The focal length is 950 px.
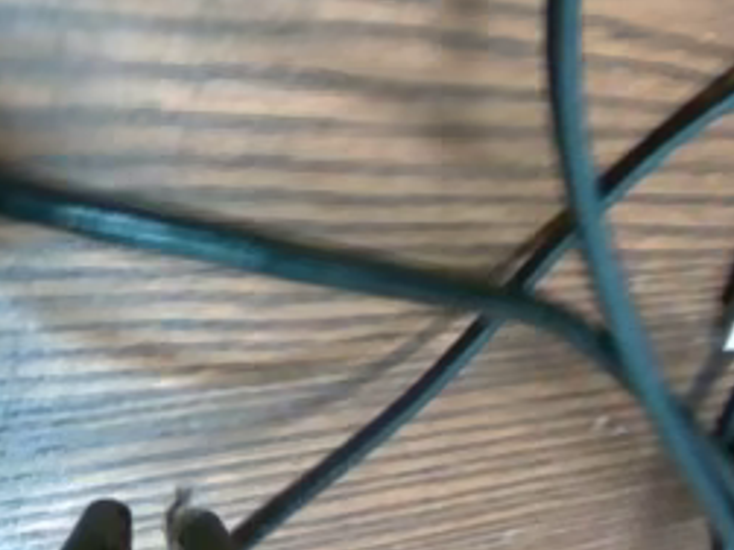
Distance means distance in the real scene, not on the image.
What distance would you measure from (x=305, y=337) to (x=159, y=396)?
0.077 feet

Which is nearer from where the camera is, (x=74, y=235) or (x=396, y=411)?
(x=74, y=235)

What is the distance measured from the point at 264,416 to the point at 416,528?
0.048 meters

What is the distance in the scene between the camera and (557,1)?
13.3cm

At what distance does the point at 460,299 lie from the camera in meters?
0.151

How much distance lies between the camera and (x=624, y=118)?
0.508ft

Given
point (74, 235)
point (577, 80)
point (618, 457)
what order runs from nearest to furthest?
point (74, 235), point (577, 80), point (618, 457)

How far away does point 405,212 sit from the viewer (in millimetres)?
140

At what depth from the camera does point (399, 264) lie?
145 millimetres

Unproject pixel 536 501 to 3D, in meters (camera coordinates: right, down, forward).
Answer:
(0.031, 0.043, 0.195)

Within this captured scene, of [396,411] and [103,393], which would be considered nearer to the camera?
[103,393]

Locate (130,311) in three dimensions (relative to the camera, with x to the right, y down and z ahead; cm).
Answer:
(-3.1, 0.5, 12.2)

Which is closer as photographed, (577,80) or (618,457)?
(577,80)

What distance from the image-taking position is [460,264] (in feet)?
0.498

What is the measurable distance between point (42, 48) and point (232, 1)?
0.077ft

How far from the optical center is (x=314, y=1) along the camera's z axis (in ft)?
0.379

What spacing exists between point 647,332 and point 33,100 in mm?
125

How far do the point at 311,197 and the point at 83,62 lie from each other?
0.039 metres

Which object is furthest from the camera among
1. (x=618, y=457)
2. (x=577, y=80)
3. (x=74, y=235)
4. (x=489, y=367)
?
(x=618, y=457)

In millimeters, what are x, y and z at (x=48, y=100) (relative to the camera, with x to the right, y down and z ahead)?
(-36, -20, 102)

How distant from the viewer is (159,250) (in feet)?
0.390

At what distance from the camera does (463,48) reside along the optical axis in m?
0.131

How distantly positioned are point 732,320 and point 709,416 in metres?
0.025
